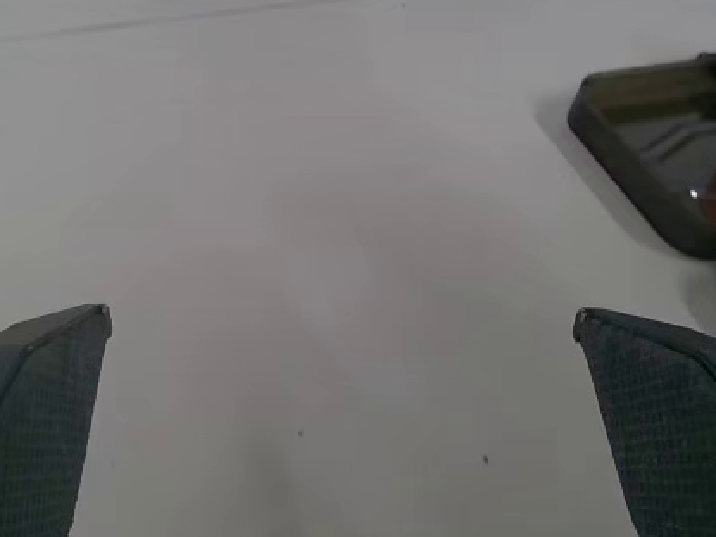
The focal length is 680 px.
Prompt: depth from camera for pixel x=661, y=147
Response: 0.257 meters

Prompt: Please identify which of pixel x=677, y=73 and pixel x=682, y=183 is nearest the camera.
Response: pixel x=682, y=183

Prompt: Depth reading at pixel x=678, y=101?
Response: 0.279 meters

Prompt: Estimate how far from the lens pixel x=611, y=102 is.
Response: 0.270 meters

